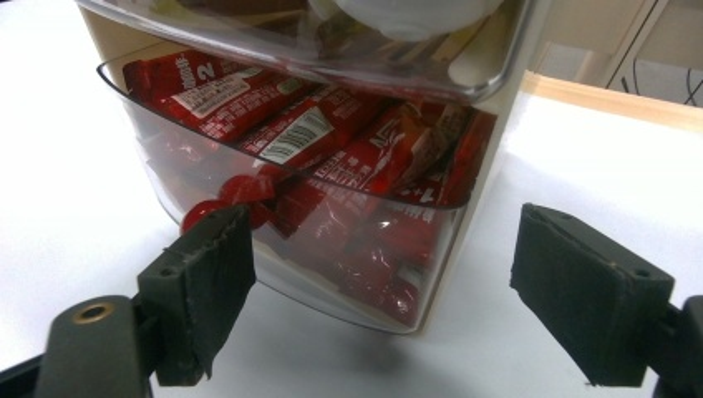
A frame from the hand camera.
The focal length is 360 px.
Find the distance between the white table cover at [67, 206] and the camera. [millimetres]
181 mm.
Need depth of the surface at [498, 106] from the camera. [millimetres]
61 mm.
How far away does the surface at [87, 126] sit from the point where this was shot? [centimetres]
23.2 cm.
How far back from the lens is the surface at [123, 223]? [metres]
0.175 m.
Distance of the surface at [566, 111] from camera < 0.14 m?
No.
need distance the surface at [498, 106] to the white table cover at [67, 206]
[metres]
0.208 m.
